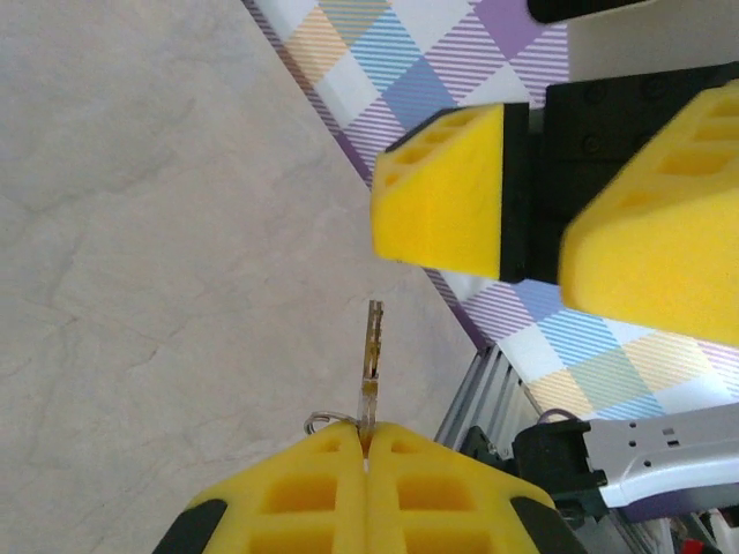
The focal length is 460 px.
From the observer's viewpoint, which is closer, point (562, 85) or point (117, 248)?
point (562, 85)

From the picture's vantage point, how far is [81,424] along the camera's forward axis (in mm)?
263

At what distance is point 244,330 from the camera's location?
38.5cm

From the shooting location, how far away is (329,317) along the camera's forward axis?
0.476 metres

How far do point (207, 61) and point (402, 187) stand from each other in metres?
0.530

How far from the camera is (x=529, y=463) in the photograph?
42.0cm

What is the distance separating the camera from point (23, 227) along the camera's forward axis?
0.961 feet

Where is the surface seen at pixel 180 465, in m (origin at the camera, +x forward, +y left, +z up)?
(0.292, 0.118, -0.122)

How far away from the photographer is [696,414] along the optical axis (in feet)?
1.239

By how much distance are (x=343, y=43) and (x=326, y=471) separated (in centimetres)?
76.3

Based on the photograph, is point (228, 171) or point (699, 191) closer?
point (699, 191)

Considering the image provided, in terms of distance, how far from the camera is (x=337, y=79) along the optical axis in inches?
29.11

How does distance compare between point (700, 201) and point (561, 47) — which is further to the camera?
point (561, 47)

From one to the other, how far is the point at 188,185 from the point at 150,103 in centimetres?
9.5

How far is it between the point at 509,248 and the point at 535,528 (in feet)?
0.358

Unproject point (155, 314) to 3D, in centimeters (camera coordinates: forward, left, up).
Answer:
(33.2, 15.3, -2.6)

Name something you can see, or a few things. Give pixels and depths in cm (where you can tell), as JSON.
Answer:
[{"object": "thin wire key ring", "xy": [327, 418]}, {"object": "table", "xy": [139, 231], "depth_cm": 35.6}]

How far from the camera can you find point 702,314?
74 millimetres
